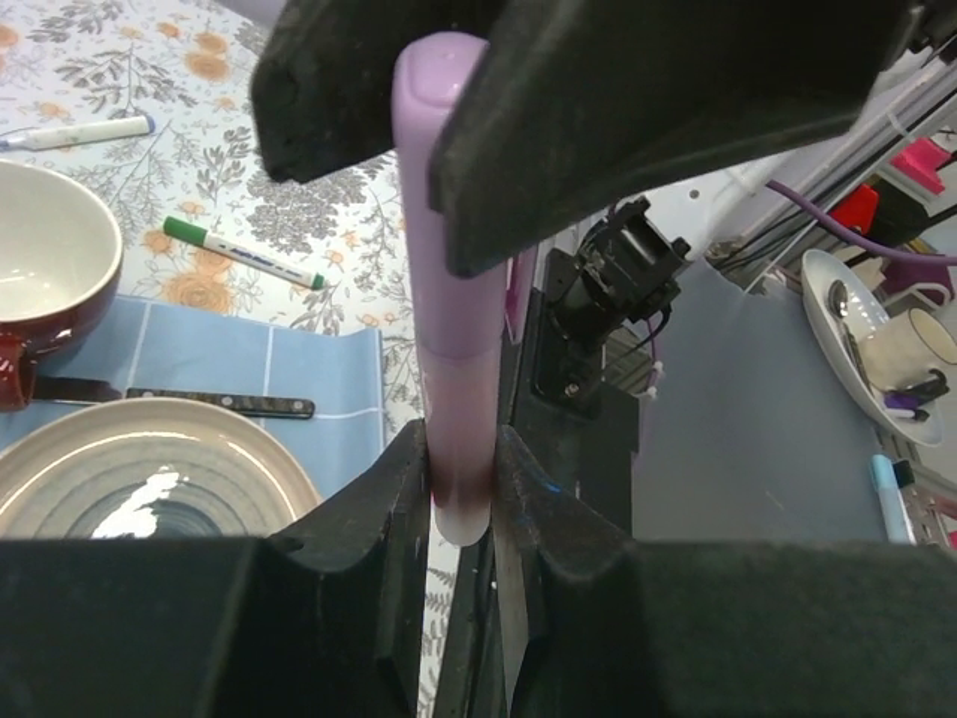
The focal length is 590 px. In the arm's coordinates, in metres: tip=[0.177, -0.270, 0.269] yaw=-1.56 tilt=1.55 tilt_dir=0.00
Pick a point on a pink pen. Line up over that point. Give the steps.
Pink pen: pixel (459, 313)
Going straight down, the gripper lands at: (461, 435)
Gap right in the image ~ -0.026 m
Gap up in the image ~ -0.018 m (measured in the arm's xy plane; from this camera angle, the point appears above the landing spot)
Image right, in the arm's axes = (cos(yaw), sin(yaw)) = (cos(-1.56), sin(-1.56)) = (0.011, -1.000)
Image up, in the arm's axes = (-sin(yaw), cos(yaw)) = (1.000, 0.011)
Move = gap right * image right + gap up * image up = -0.026 * (0.011, -1.000) + (-0.018) * (1.000, 0.011) = (-0.018, 0.026) m
Target = tip + move = (0.177, -0.270) + (-0.018, 0.026) = (0.159, -0.244) m
Length of the move = sqrt((-0.018)**2 + 0.026**2) = 0.032 m
Lined up before moving (within 0.02 m)? 0.032 >= 0.02, so no
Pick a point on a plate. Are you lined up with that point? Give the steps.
Plate: pixel (130, 467)
Going straight down, the gripper lands at: (461, 435)
Gap right in the image ~ -0.103 m
Gap up in the image ~ 0.080 m (measured in the arm's xy plane; from this camera angle, the point appears below the landing spot)
Image right, in the arm's axes = (cos(yaw), sin(yaw)) = (cos(-1.56), sin(-1.56)) = (0.011, -1.000)
Image up, in the arm's axes = (-sin(yaw), cos(yaw)) = (1.000, 0.011)
Move = gap right * image right + gap up * image up = -0.103 * (0.011, -1.000) + 0.080 * (1.000, 0.011) = (0.079, 0.104) m
Target = tip + move = (0.177, -0.270) + (0.079, 0.104) = (0.256, -0.166) m
Length of the move = sqrt(0.079**2 + 0.104**2) = 0.131 m
Lined up (within 0.02 m)? 0.131 >= 0.02, so no
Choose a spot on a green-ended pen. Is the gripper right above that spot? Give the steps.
Green-ended pen: pixel (181, 231)
Going straight down, the gripper lands at: (461, 435)
Gap right in the image ~ -0.129 m
Gap up in the image ~ 0.268 m
Image right, in the arm's axes = (cos(yaw), sin(yaw)) = (cos(-1.56), sin(-1.56)) = (0.011, -1.000)
Image up, in the arm's axes = (-sin(yaw), cos(yaw)) = (1.000, 0.011)
Move = gap right * image right + gap up * image up = -0.129 * (0.011, -1.000) + 0.268 * (1.000, 0.011) = (0.267, 0.132) m
Target = tip + move = (0.177, -0.270) + (0.267, 0.132) = (0.444, -0.138) m
Length of the move = sqrt(0.267**2 + 0.132**2) = 0.298 m
Lined up (within 0.02 m)? 0.298 >= 0.02, so no
